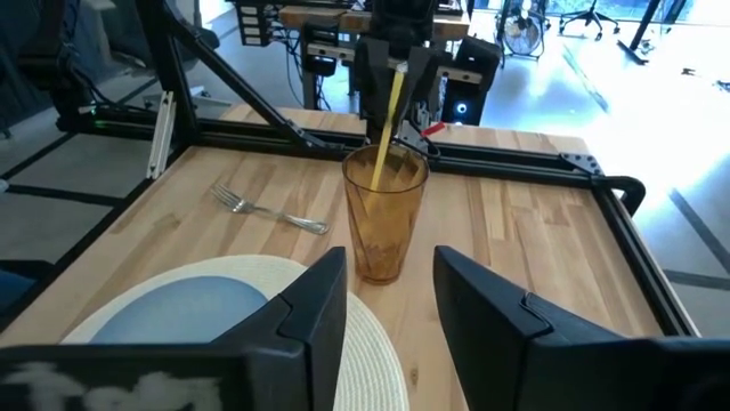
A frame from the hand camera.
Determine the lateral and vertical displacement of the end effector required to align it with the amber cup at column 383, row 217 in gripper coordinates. In gripper coordinates, pointing the fingers straight at the amber cup at column 383, row 217 calls for a shift of 0.4 inches to the right and 3.6 inches down.
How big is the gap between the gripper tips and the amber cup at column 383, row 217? From the fingertips, the distance to the amber cup at column 383, row 217 comes to 10.7 inches.
